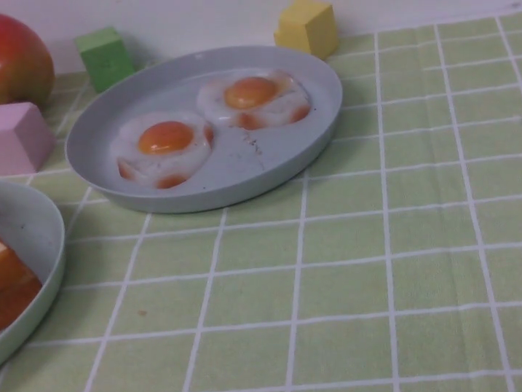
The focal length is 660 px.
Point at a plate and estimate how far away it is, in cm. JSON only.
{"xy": [256, 159], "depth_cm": 42.2}
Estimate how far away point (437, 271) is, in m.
0.329
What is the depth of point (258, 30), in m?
0.541
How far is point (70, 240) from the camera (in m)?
0.395
